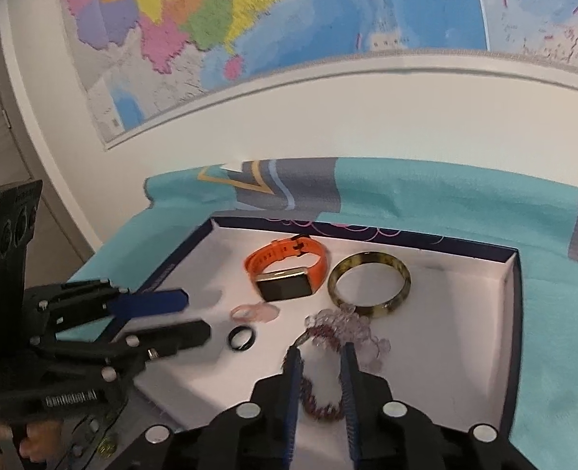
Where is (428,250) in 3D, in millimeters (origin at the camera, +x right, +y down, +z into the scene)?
(103, 9, 201)

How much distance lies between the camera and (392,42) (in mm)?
216

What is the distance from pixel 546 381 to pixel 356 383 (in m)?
0.134

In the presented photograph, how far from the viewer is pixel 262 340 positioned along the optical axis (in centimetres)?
20.2

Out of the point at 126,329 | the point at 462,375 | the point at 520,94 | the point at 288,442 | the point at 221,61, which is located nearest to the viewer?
the point at 288,442

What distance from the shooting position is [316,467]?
119 millimetres

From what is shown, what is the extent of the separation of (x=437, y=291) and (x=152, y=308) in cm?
20.4

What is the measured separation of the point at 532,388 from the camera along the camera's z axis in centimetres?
10.8

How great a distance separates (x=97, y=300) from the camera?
16.7cm

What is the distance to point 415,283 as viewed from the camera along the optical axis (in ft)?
0.660

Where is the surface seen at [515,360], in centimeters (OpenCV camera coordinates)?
(11.5, 6.0, 10.7)

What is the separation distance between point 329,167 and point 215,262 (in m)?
0.158

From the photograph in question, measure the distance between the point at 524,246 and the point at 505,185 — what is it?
0.191ft

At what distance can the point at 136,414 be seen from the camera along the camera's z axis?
177 mm

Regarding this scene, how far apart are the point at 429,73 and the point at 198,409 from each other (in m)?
0.326

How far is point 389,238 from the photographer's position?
21.7cm

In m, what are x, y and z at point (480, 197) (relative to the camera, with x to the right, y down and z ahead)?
(0.173, -0.042, 0.231)

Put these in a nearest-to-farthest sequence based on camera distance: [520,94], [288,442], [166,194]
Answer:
[288,442] < [520,94] < [166,194]

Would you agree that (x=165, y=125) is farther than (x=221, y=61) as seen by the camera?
Yes

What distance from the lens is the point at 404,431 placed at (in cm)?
5.8

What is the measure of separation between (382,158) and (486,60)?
0.150 meters

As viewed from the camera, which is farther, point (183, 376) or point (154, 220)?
point (154, 220)

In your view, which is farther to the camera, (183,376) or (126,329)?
(126,329)
